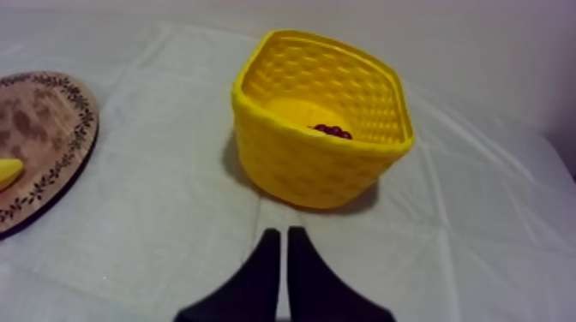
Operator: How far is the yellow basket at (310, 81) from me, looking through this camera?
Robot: 46.3 cm
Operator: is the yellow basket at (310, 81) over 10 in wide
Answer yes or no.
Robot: no
